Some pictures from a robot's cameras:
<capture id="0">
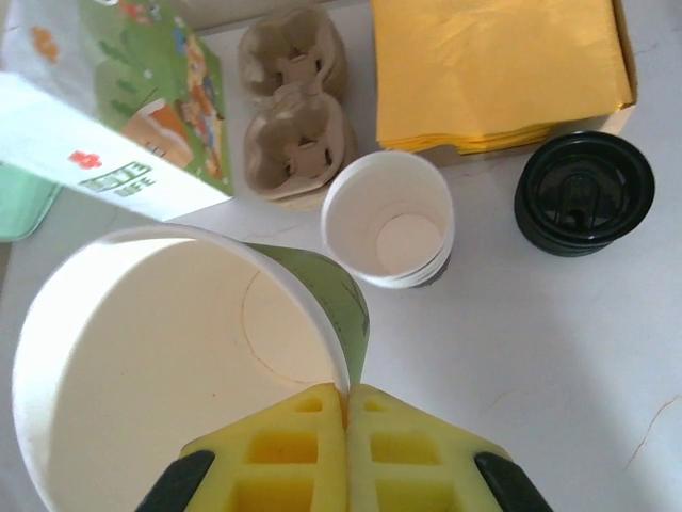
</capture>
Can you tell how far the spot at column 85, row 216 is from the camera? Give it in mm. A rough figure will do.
approximately 592 mm
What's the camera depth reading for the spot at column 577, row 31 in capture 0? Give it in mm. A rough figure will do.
approximately 359 mm
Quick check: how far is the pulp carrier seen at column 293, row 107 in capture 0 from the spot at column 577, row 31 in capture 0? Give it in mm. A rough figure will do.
approximately 263 mm
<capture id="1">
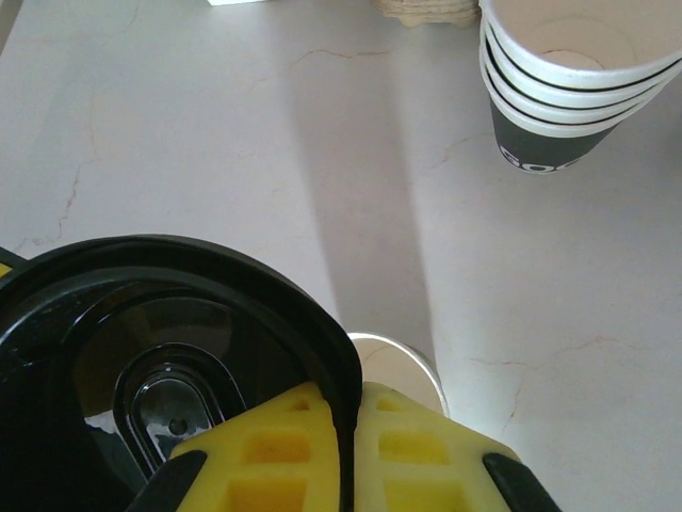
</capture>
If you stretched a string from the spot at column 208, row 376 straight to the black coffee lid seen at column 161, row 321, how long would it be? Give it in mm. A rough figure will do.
approximately 18 mm
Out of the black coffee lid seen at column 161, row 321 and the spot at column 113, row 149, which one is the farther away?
the spot at column 113, row 149
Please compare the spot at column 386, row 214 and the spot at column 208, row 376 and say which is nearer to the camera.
the spot at column 208, row 376
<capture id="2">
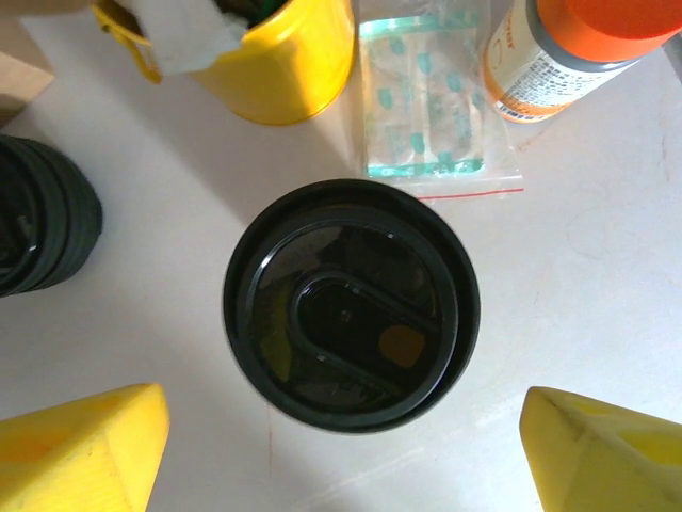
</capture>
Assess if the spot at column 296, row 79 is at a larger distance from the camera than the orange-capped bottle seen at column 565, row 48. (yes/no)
yes
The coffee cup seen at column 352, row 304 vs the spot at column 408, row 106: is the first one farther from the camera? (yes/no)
no
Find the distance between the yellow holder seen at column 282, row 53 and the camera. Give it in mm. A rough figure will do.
approximately 160 mm
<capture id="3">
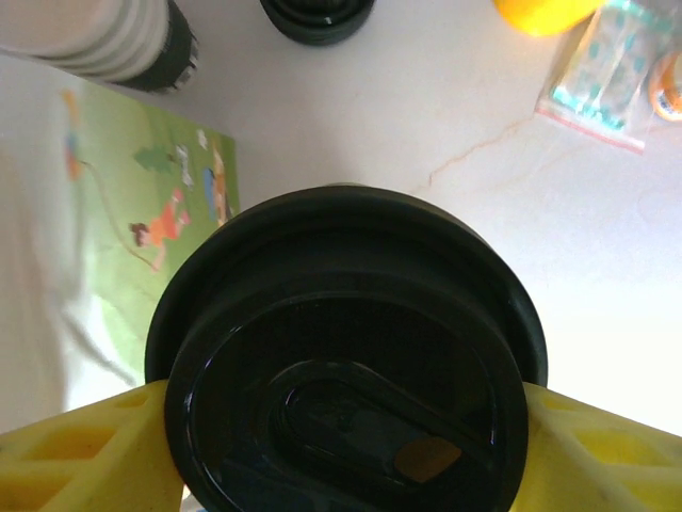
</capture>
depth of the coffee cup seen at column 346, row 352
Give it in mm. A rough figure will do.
approximately 82 mm
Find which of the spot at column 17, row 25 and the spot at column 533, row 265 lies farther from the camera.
the spot at column 533, row 265
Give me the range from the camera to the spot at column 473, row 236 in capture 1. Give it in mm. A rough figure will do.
approximately 306 mm
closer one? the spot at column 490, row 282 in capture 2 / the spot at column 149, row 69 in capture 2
the spot at column 149, row 69 in capture 2
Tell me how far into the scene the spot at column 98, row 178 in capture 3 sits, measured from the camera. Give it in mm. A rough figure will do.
approximately 160 mm
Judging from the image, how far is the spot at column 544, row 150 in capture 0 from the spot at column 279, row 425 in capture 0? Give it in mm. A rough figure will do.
approximately 327 mm
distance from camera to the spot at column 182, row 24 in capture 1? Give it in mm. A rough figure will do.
approximately 421 mm
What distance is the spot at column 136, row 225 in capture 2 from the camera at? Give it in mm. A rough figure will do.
approximately 264 mm
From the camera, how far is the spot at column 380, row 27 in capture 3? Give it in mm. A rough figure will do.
approximately 337 mm
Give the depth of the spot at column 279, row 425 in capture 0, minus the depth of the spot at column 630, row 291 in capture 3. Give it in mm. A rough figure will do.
-300 mm
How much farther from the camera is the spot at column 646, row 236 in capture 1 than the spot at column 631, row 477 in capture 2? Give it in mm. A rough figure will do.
212 mm
